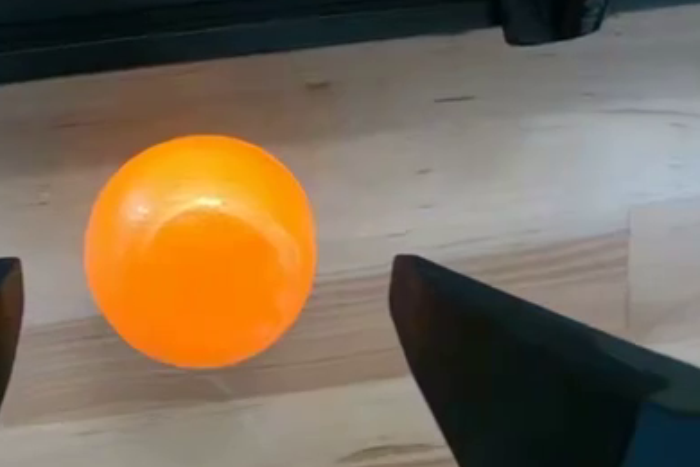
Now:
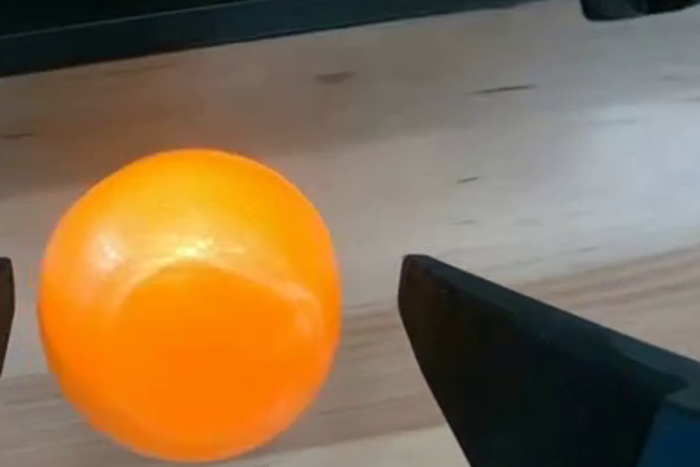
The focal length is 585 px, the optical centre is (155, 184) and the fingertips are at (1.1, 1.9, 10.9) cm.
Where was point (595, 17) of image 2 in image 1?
[512, 42]
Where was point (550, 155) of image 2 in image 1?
[492, 153]
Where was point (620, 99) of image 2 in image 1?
[547, 110]
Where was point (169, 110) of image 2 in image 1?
[189, 106]
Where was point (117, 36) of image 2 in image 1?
[150, 48]
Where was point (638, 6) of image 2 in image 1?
[544, 35]
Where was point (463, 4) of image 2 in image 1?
[416, 30]
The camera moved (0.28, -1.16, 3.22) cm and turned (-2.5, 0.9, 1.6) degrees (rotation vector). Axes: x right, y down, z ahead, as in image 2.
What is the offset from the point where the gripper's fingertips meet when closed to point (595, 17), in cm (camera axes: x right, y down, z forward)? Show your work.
In image 1: (512, 42)
Lens distortion: small
With the camera's turn undone = (512, 42) rotated by (2.5, -0.9, -1.6) degrees = (499, 6)
Parallax in x = 499 - 595 = -96 px
Pixels from centre = 499 - 155 = 344 px
Depth = (focal length * move right - pixels from centre * move ahead) / parallax = (585 * 0.28 - 344 * 3.22) / (-96) = (163.8 - 1107.68) / (-96) = -943.88 / (-96) = 9.8 cm
Right of the camera = (x - centre x) * depth / focal length = (595 - 155) * 9.8 / 585 = 7.4 cm
Down from the camera = (y - centre y) * depth / focal length = (17 - 184) * 9.8 / 585 = -2.8 cm
From the fingertips = (right, down, depth) - fingertips = (7.4, -2.8, 9.8) - (1.1, 1.9, 10.9) = (6.3, -4.7, -1.1) cm
Between the fingers? no
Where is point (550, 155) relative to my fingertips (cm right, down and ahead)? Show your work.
In image 1: (492, 153)
Lens distortion: small
With the camera's turn undone = (492, 153) rotated by (2.5, -0.9, -1.6) degrees = (480, 118)
Parallax in x = 480 - 550 = -70 px
Pixels from centre = 480 - 155 = 325 px
Depth = (focal length * move right - pixels from centre * move ahead) / parallax = (585 * 0.28 - 325 * 3.22) / (-70) = (163.8 - 1046.5) / (-70) = -882.7 / (-70) = 12.6 cm
Right of the camera = (x - centre x) * depth / focal length = (550 - 155) * 12.6 / 585 = 8.5 cm
Down from the camera = (y - centre y) * depth / focal length = (155 - 184) * 12.6 / 585 = -0.6 cm
From the fingertips = (right, down, depth) - fingertips = (8.5, -0.6, 12.6) - (1.1, 1.9, 10.9) = (7.4, -2.5, 1.7) cm
Between the fingers? no
